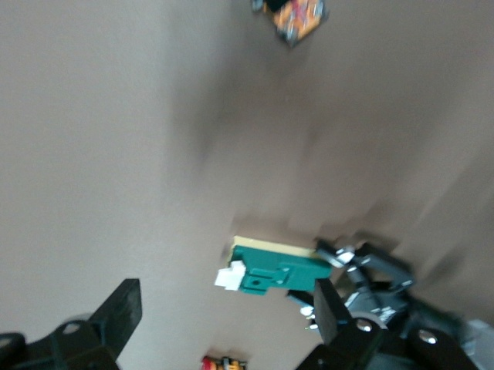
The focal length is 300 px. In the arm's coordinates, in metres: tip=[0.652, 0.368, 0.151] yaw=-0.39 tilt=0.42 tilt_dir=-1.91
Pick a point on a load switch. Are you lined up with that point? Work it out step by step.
Load switch: pixel (278, 270)
Where the gripper would land: (232, 167)
Error right in the picture ≈ 0.047 m
Error up in the picture ≈ -0.117 m
Picture right, in the arm's axes = (cos(yaw), sin(yaw)) = (cos(-0.39), sin(-0.39)) = (0.925, -0.380)
Picture up, in the arm's axes = (-sin(yaw), cos(yaw)) = (0.380, 0.925)
Move = error right × picture right + error up × picture up = 0.047 × (0.925, -0.380) + (-0.117) × (0.380, 0.925) = (-0.001, -0.126) m
New position = tip + move = (0.652, 0.368) + (-0.001, -0.126) = (0.651, 0.242) m
Distance to move = √((-0.001)² + (-0.126)²) = 0.126 m
Lined up (within 0.02 m)? 0.126 ≥ 0.02, so no
